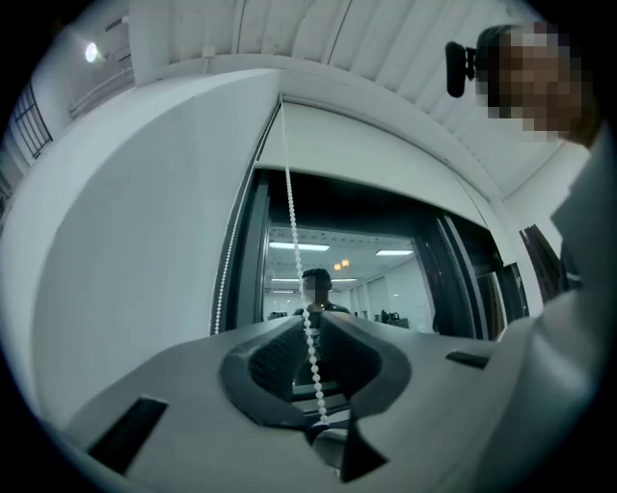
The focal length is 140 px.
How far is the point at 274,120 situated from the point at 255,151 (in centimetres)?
29.2

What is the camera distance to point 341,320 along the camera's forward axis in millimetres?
88

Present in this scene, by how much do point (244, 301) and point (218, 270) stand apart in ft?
0.256

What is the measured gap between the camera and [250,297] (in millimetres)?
262

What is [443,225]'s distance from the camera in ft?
1.819

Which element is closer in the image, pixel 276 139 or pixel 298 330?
pixel 298 330

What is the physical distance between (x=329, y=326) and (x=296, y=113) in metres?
0.921

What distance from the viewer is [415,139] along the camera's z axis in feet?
2.911

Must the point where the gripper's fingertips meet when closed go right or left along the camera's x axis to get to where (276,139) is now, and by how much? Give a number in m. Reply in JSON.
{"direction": "left", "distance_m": 0.123}

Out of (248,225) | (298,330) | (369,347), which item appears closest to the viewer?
(369,347)

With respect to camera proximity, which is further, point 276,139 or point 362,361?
point 276,139

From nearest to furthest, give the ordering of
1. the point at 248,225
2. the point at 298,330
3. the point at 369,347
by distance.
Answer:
the point at 369,347
the point at 298,330
the point at 248,225

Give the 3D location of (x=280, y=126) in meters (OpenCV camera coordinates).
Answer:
(-0.120, -0.482, 0.486)

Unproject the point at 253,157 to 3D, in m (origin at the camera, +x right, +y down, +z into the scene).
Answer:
(-0.163, -0.254, 0.366)

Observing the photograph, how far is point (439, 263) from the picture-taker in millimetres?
554

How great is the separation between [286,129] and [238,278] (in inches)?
22.43

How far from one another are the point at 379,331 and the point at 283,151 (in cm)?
48.4

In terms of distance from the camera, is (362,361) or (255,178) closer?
(362,361)

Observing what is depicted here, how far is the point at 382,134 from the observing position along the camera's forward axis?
2.472 ft

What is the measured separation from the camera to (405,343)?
0.053 meters

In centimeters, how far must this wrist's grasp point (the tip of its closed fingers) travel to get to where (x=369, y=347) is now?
5.7

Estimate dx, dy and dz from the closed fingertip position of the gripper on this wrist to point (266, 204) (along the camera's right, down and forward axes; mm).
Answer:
(-124, -163, 265)

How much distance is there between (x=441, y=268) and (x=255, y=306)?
775 millimetres

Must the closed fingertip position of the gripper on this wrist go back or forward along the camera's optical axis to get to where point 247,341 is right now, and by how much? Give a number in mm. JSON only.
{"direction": "back", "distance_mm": 50}

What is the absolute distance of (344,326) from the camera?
0.079m

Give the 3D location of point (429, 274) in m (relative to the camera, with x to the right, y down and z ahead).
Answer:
(0.590, 0.147, 0.588)

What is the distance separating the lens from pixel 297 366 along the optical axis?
0.282 feet
